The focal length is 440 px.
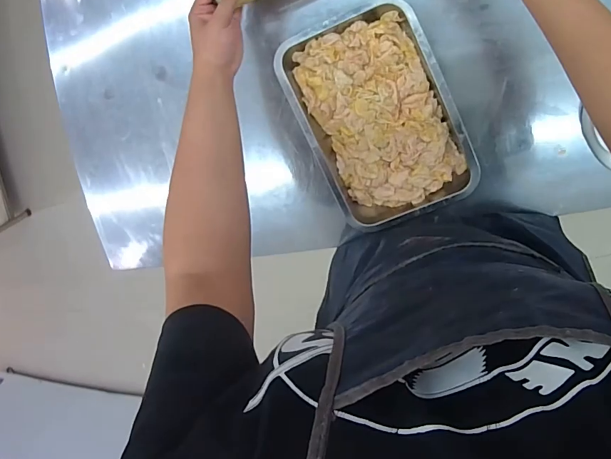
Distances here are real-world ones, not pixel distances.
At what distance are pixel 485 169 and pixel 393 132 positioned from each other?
0.163 metres

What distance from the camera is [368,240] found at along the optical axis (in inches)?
26.38

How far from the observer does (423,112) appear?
0.590m

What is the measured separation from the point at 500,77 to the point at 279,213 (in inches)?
16.32

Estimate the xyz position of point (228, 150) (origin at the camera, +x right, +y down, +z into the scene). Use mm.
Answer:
(-92, -92, 507)

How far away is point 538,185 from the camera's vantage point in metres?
0.617

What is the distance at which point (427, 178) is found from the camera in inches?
24.54

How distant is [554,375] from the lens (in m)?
0.195

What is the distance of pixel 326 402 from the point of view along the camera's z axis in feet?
0.774

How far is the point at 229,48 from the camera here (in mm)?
514

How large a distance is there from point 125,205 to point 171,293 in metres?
0.423

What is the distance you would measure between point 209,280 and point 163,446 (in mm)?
198

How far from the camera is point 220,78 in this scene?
50.9cm

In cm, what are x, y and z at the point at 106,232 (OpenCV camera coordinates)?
(-41.0, 1.1, 83.4)

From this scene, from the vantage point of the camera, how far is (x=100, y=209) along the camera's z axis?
81.9 centimetres

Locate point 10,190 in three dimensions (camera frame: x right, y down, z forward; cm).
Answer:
(-149.4, -16.9, 183.0)

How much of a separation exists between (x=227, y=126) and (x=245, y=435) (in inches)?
14.55
